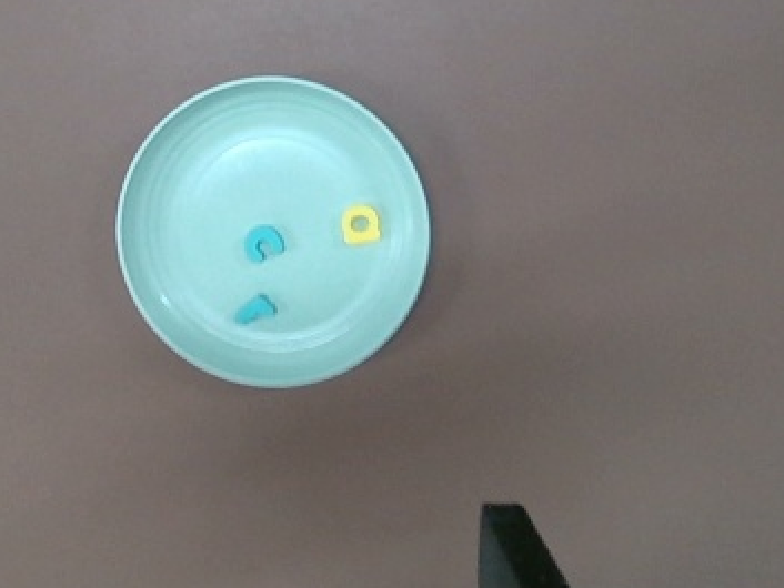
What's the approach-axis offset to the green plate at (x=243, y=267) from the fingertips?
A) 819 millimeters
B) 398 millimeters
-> B
